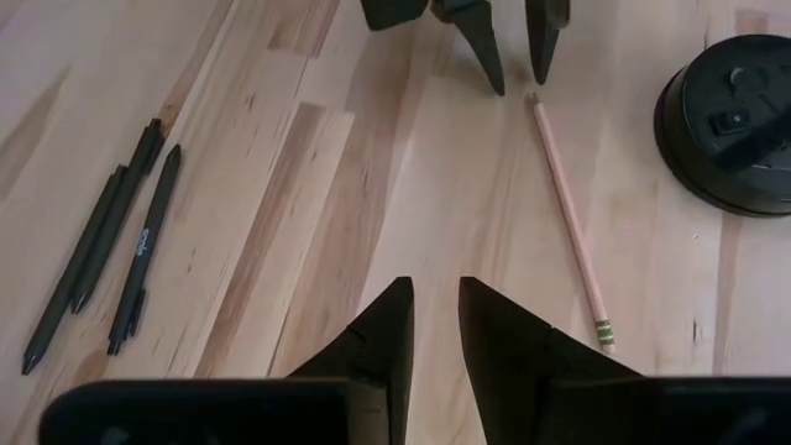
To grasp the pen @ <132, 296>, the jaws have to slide left.
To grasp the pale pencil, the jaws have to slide right.
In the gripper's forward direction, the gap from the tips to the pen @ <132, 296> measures 130 millimetres.
